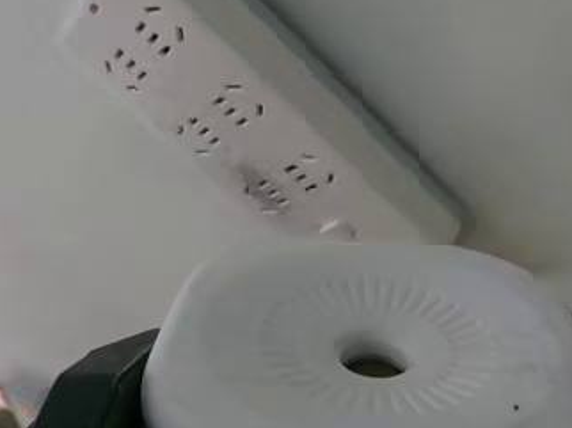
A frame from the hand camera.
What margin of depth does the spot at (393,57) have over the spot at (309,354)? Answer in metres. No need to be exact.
0.20 meters
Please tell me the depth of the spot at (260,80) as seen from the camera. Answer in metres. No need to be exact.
0.28 meters
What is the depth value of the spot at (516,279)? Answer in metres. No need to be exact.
0.10 meters
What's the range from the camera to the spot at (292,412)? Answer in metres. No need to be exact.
0.07 meters
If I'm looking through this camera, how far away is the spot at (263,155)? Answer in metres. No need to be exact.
0.31 meters
